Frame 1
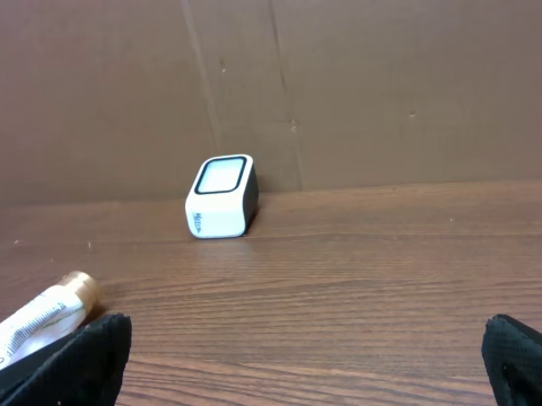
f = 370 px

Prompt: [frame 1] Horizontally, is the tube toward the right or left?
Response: left

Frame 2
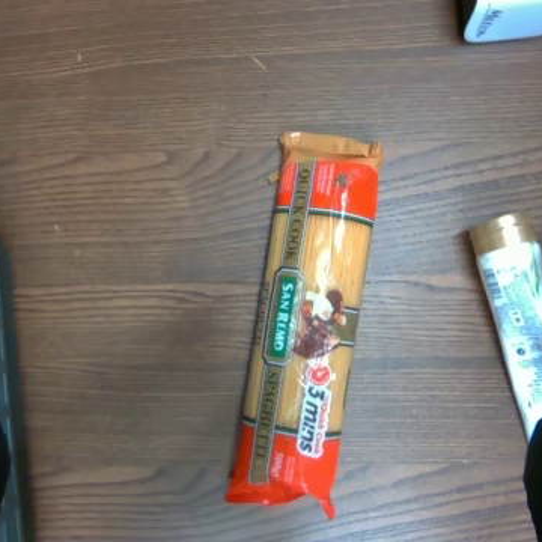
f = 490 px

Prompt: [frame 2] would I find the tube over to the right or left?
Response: right

